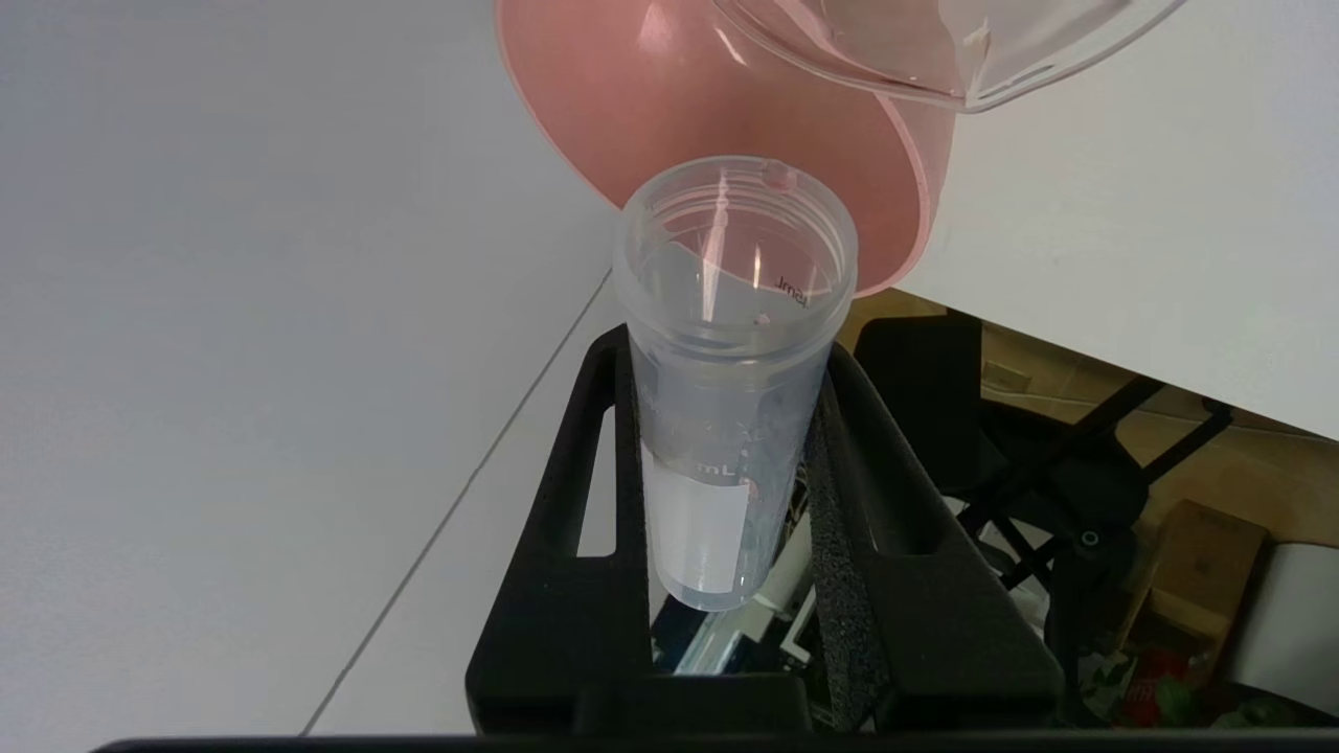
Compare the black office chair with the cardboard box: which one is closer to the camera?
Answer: The nearer one is the black office chair.
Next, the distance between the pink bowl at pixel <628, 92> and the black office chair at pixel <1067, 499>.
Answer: About 1.144 meters apart.
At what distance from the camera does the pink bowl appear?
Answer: Close to 0.261 meters.
